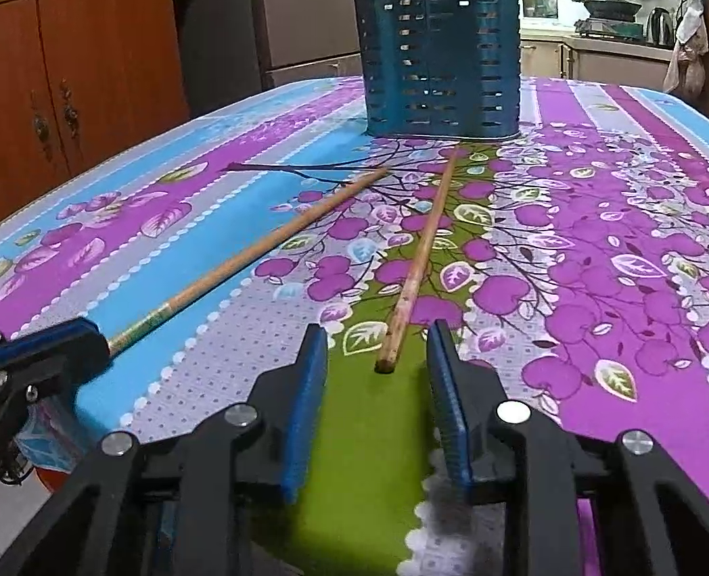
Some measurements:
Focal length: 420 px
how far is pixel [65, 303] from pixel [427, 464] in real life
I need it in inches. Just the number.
8.0

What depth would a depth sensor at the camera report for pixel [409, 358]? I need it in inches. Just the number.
5.5

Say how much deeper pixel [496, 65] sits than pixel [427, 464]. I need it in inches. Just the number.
7.1

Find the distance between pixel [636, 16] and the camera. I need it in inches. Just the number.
60.5

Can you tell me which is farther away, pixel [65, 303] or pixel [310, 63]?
pixel [310, 63]

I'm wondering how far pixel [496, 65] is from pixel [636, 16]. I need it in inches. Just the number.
91.1

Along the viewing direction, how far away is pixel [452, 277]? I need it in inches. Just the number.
6.9

